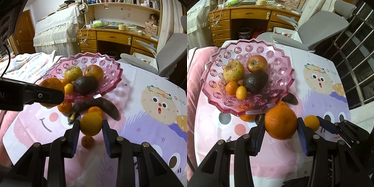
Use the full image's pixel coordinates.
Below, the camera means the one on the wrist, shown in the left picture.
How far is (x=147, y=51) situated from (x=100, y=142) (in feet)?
3.648

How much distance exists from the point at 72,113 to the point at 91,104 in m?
0.066

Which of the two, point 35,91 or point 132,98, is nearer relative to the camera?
point 35,91

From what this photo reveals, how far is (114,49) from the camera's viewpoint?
1460 millimetres

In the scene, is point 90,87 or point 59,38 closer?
point 90,87

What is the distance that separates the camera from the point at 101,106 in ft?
0.794

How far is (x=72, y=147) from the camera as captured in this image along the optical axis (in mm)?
69

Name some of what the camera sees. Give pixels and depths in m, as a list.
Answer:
- dark banana (97, 105): 0.246 m
- small reddish fruit (87, 141): 0.177 m
- smaller yellow-orange citrus (91, 124): 0.106 m
- wooden desk (112, 37): 0.970 m

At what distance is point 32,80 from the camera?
0.611m

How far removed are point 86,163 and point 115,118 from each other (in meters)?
0.141

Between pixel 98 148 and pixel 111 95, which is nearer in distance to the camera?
pixel 98 148

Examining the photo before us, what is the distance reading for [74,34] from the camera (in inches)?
47.55

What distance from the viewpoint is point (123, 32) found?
2.763 ft

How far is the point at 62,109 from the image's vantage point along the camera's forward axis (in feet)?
0.786

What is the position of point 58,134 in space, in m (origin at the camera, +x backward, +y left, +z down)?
(-0.214, 0.097, 0.114)

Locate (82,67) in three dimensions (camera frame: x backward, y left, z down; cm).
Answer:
(-38.2, 5.0, -11.5)

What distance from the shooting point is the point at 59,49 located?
145.6 centimetres

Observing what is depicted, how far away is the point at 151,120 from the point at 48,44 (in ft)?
6.550
